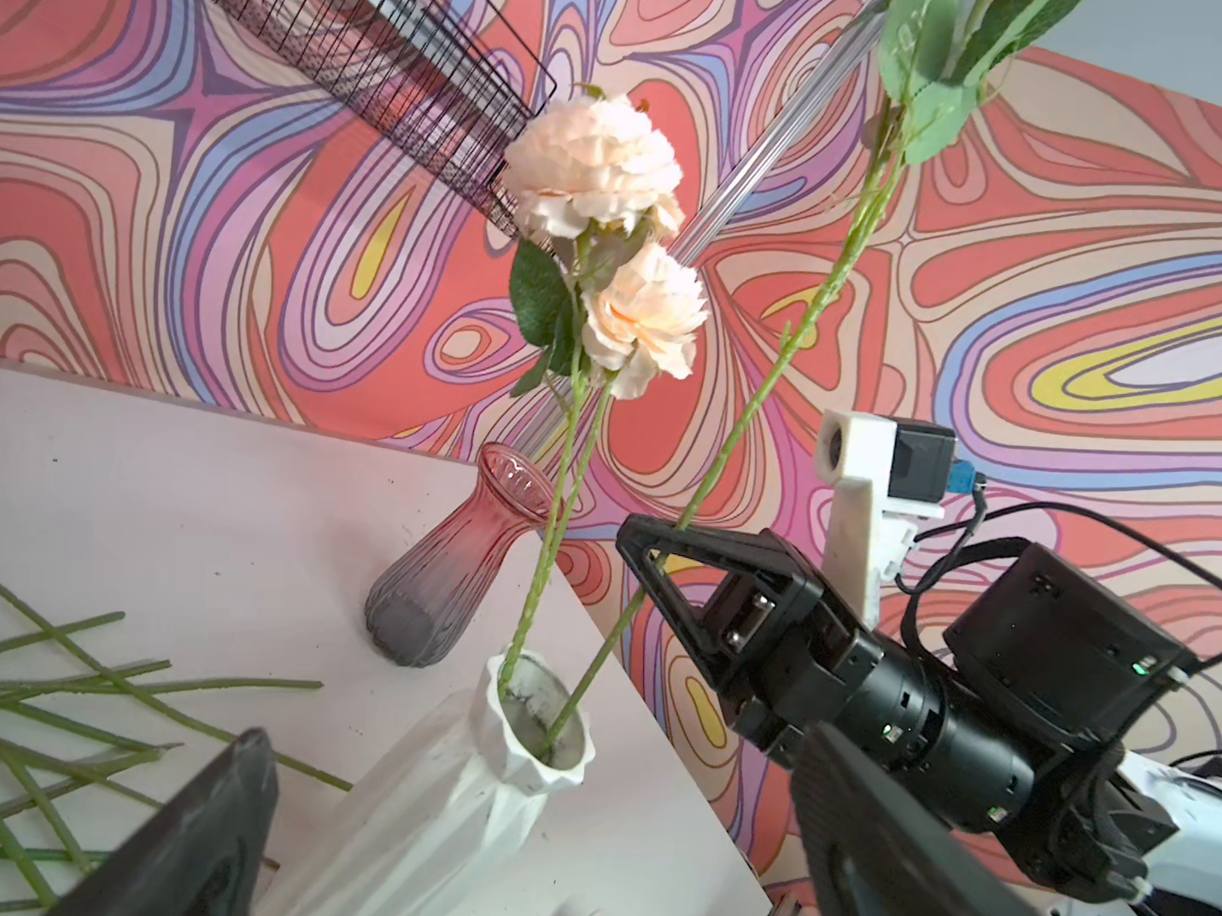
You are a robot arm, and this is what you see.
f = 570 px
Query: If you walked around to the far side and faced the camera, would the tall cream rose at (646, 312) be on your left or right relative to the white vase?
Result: left
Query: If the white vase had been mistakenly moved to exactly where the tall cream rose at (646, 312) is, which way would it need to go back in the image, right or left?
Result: left
